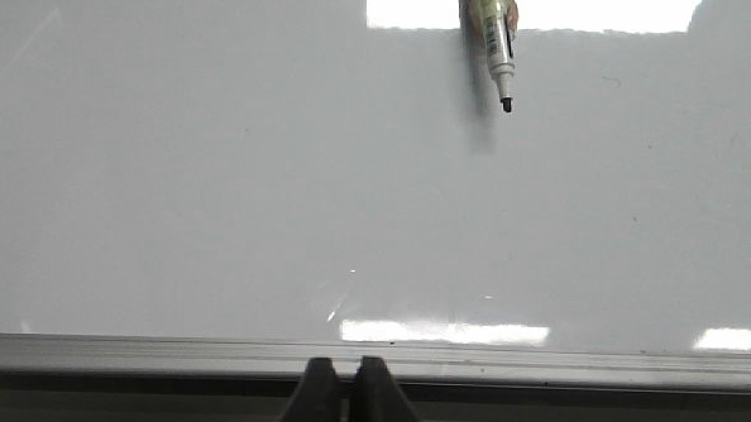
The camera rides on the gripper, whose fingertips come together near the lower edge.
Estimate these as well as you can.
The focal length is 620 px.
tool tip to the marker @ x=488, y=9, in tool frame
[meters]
0.084 m right; 0.062 m up; 0.277 m forward.

